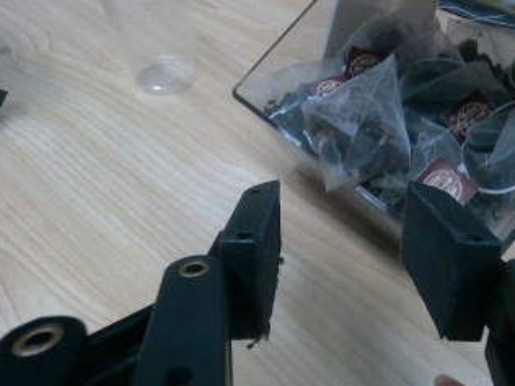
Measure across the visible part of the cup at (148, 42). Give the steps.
Actual span ≈ 5.4 cm
Edge pixels: (123, 54), (192, 22)
Apparent span = √((192 − 123)² + (54 − 22)²) = 76 px
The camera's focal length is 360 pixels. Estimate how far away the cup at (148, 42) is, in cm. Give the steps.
Distance = focal length × actual span ÷ apparent span = 360 × 5.4 ÷ 76 = 25.6 cm
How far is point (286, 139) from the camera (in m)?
0.152
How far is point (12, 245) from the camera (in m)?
0.191
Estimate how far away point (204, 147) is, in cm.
24.8
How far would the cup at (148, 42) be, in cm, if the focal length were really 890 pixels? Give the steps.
Distance = focal length × actual span ÷ apparent span = 890 × 5.4 ÷ 76 = 63.2 cm
